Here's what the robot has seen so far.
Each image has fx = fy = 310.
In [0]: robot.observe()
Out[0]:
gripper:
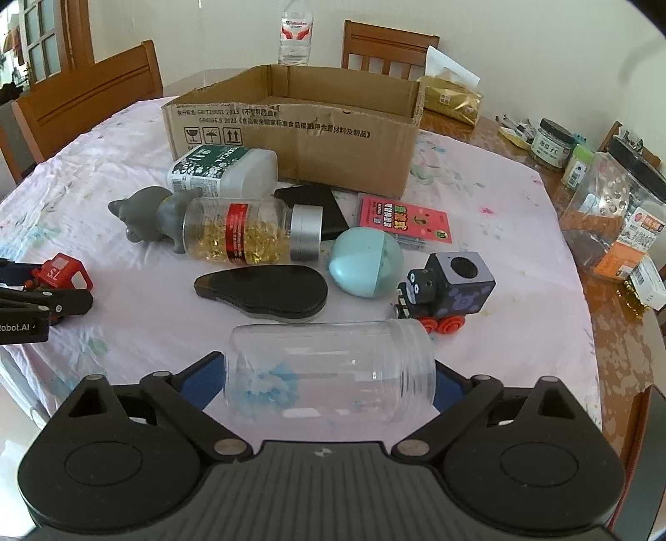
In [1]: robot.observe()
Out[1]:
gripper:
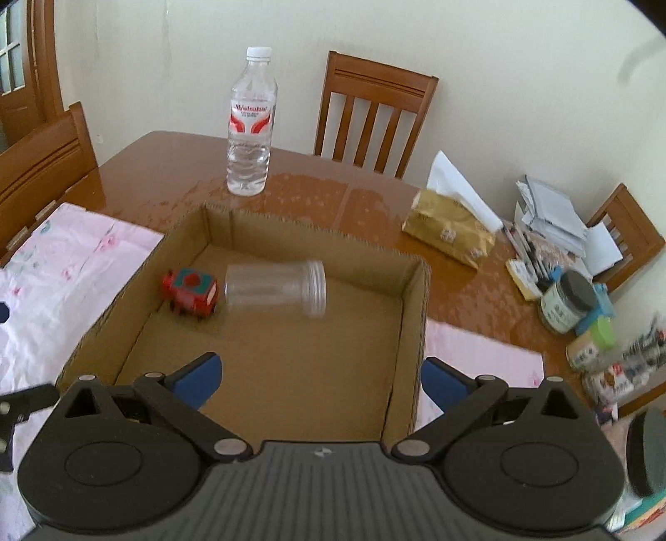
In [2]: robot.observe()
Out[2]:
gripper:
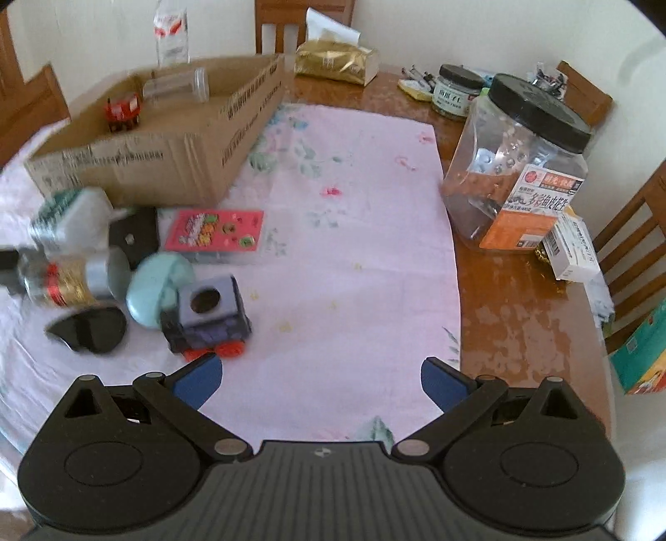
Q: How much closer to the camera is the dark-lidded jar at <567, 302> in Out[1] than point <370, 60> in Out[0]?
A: 69.3 cm
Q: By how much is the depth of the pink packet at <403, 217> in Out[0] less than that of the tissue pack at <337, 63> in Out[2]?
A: 17.0 cm
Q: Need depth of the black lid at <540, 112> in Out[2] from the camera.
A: about 14.3 cm
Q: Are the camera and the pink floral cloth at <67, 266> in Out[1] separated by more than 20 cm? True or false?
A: true
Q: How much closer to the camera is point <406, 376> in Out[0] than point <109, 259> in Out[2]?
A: 6.9 cm
